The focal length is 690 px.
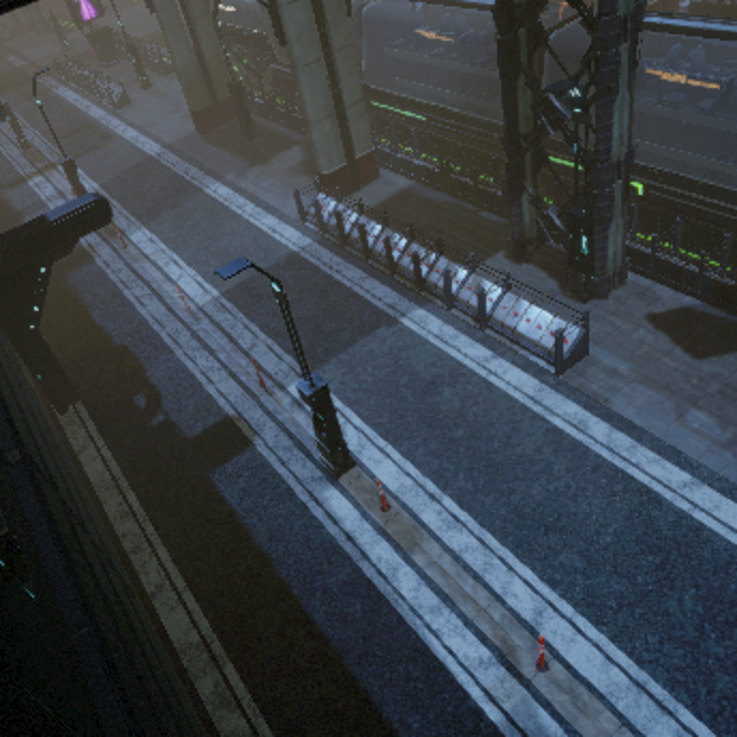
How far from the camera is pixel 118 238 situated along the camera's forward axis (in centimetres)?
2434

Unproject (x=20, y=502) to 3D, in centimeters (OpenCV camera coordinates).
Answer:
(-387, 146, 733)

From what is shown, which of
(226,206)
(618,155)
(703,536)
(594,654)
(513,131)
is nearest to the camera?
(594,654)

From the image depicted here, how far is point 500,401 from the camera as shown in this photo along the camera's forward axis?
1544 cm

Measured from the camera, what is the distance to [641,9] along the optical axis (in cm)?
1310

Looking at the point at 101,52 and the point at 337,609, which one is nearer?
the point at 337,609

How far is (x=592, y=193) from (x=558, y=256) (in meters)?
3.56

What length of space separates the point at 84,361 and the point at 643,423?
14652mm

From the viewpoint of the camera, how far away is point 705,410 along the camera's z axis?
1436cm

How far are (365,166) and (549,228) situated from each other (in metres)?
8.13

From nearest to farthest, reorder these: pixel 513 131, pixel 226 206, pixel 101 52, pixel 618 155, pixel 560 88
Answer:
pixel 560 88 → pixel 618 155 → pixel 513 131 → pixel 226 206 → pixel 101 52

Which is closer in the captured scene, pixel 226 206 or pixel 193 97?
pixel 226 206

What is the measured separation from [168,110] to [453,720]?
31445mm

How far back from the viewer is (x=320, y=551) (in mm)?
13449

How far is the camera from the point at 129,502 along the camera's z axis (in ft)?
49.7

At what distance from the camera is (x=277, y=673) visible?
39.0 feet

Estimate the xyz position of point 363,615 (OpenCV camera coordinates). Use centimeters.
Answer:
(-17, 431, 1238)

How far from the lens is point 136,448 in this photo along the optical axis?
1633 cm

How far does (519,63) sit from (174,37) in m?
18.0

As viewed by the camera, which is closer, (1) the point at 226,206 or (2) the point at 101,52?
(1) the point at 226,206

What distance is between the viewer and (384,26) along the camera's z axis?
24.2 m

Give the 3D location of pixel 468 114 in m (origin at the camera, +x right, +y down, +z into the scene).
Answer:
(3.02, -8.04, 21.48)

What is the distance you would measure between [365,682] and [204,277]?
13.7 m
